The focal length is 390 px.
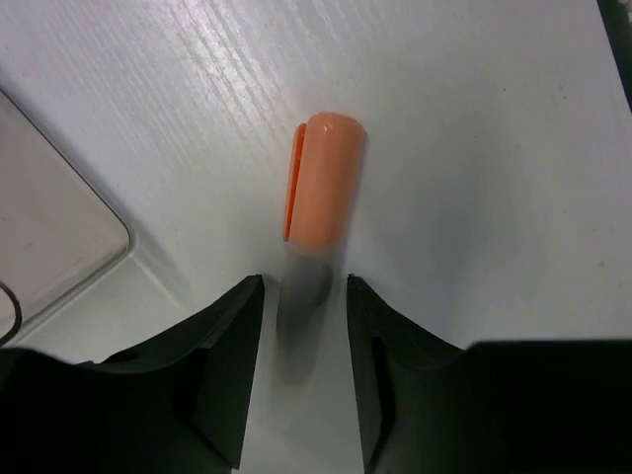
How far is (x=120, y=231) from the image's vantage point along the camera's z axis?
5.64 inches

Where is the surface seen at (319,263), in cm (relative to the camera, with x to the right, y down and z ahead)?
(0.0, 0.9, 13.6)

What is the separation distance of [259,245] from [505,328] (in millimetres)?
103

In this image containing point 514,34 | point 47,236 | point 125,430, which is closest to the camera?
point 125,430

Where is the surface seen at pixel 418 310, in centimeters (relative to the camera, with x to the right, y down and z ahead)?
(3.9, 2.9, 15.2)

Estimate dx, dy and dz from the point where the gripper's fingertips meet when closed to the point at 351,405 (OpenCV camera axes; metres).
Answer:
(0.020, 0.053, 0.016)

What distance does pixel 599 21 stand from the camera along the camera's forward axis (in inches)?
4.81

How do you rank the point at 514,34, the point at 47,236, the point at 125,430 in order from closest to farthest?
the point at 125,430 < the point at 514,34 < the point at 47,236

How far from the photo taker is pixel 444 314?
15.2 cm

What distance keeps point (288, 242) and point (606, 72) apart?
0.395 ft

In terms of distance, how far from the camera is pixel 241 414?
0.112m

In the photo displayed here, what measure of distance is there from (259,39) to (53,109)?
0.244ft

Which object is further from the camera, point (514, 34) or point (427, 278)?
point (427, 278)

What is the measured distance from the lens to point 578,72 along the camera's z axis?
12.7 centimetres

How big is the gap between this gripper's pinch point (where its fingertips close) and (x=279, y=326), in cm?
1.9

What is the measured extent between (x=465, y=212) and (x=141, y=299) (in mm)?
128

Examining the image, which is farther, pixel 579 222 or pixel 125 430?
pixel 579 222

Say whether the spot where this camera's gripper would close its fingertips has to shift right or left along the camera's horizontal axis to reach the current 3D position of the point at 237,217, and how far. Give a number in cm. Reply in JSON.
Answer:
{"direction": "left", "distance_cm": 2.3}

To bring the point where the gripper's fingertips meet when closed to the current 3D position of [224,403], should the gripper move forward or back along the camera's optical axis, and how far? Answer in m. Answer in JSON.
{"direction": "back", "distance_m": 0.056}

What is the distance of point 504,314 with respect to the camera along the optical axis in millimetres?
152

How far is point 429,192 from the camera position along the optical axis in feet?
0.454

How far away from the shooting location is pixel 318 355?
15.8 cm

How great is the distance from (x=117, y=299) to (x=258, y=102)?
9.4 cm

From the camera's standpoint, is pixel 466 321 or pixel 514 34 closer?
pixel 514 34

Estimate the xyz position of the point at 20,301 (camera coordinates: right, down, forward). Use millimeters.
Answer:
(-119, 26, 152)

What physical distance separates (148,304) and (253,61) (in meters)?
0.099

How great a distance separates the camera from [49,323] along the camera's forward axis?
0.155m
